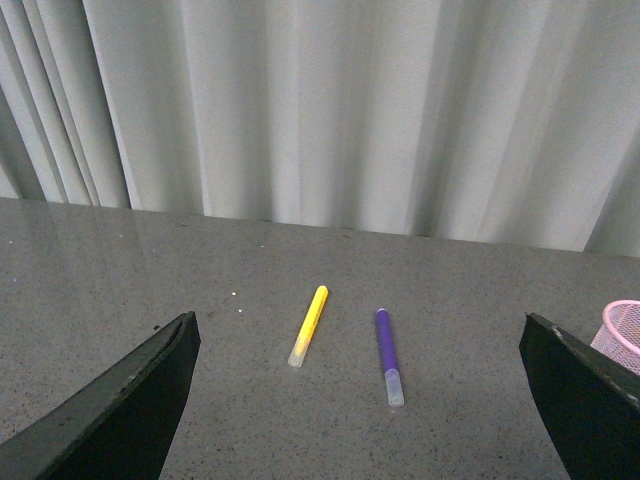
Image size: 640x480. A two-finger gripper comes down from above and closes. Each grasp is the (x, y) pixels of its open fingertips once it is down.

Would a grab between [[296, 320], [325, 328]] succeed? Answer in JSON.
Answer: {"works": true}

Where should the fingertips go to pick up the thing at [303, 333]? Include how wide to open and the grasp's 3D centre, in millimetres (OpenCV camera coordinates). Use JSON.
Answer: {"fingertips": [[298, 317], [326, 323]], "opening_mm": 35, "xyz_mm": [-8, 91, 492]}

